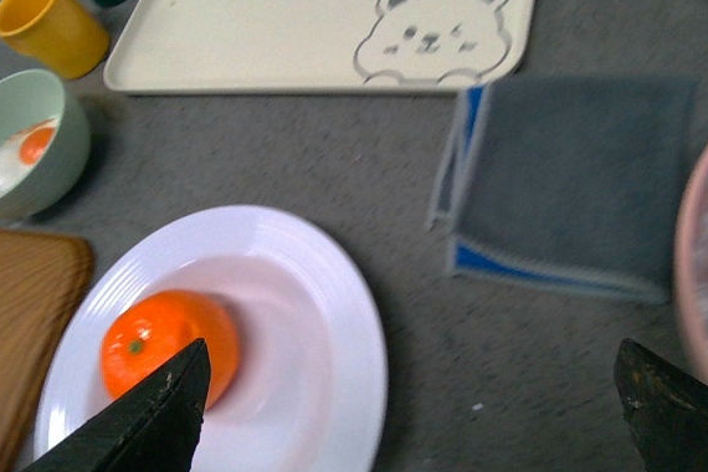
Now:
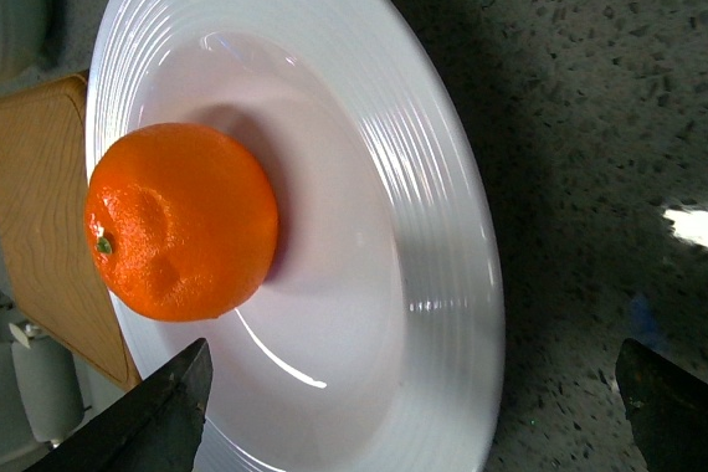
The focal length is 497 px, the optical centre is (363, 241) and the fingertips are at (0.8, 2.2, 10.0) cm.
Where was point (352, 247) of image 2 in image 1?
[292, 385]
